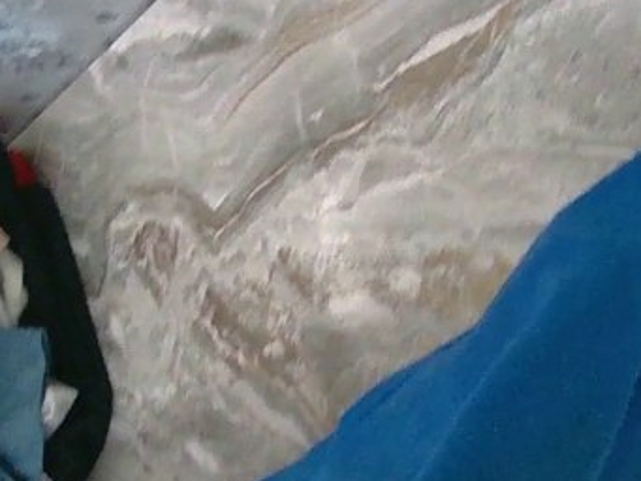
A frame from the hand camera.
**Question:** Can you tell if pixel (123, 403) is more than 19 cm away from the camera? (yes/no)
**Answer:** Yes

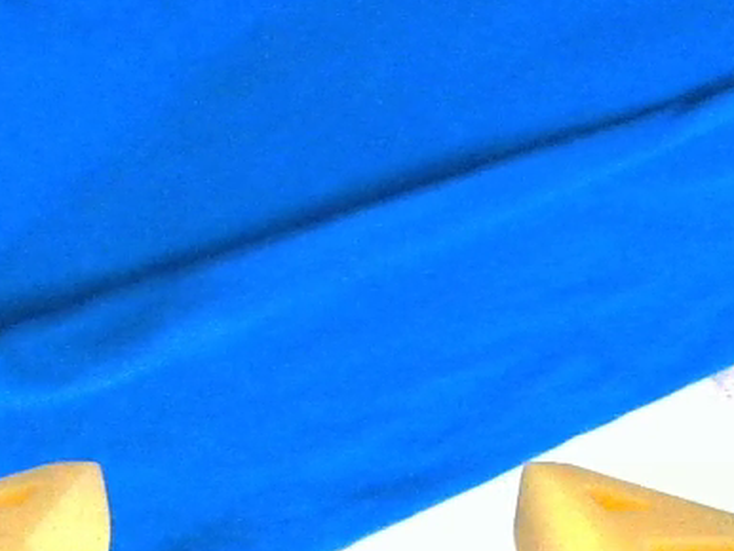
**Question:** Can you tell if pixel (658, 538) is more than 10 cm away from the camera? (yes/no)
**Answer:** No

